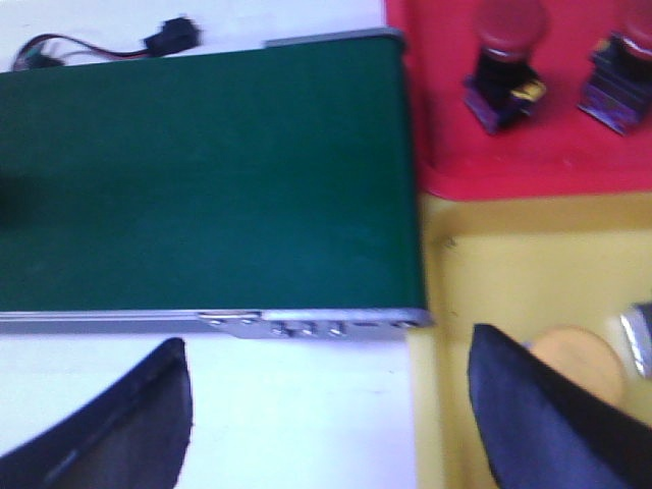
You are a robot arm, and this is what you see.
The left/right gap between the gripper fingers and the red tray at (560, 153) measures 14.1 centimeters to the right.
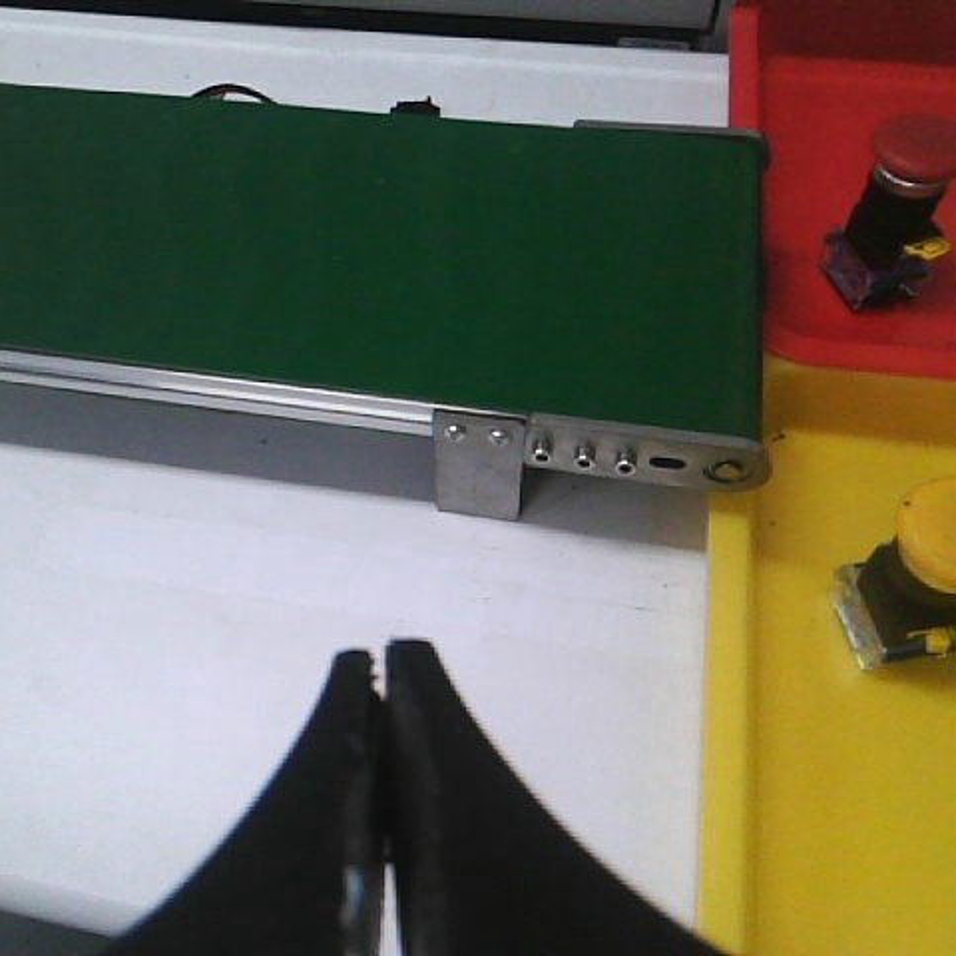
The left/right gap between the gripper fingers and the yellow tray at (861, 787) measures 15.7 centimeters to the right.
